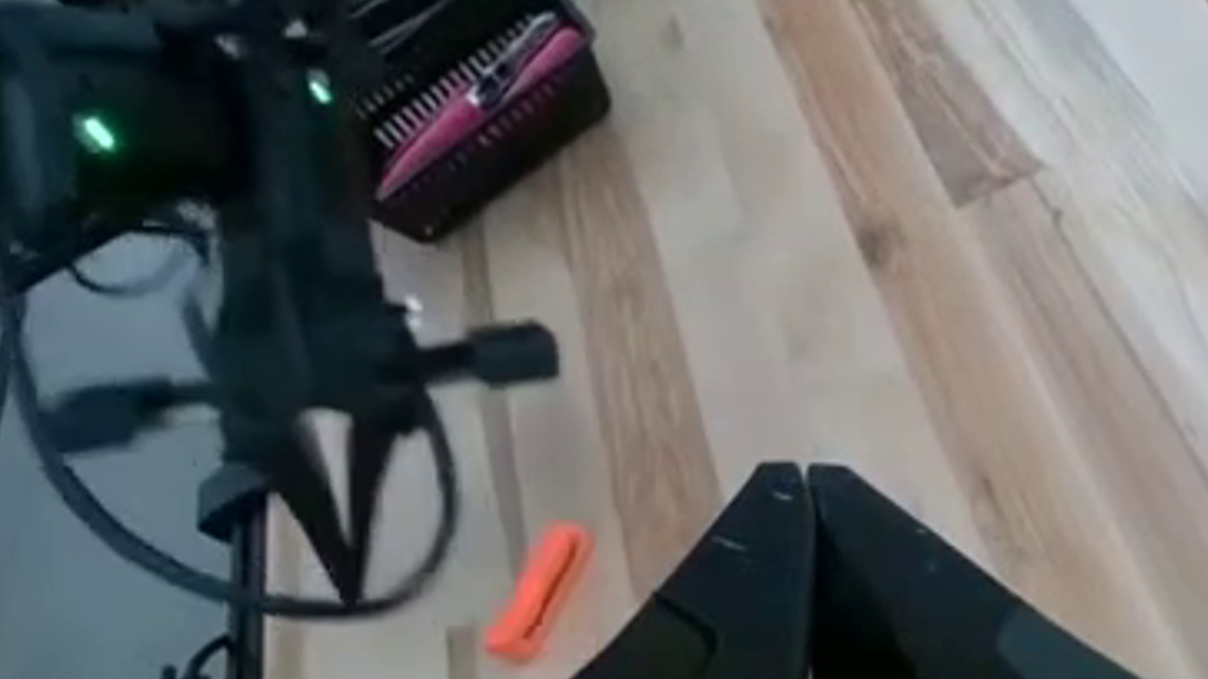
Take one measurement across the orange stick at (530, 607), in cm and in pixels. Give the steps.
Real size ~ 6.1 cm
Edge pixels: (503, 661), (575, 523)
Apparent size = sqrt((575 - 503)**2 + (661 - 523)**2) = 156 px
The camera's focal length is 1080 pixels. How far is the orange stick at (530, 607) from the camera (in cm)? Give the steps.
Distance from the camera = focal length * real size / apparent size = 1080 * 6.1 / 156 = 42.2 cm
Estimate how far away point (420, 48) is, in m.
0.61
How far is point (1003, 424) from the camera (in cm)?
40.0
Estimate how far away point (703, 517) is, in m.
0.43
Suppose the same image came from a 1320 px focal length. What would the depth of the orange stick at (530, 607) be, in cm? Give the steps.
Distance from the camera = focal length * real size / apparent size = 1320 * 6.1 / 156 = 51.6 cm
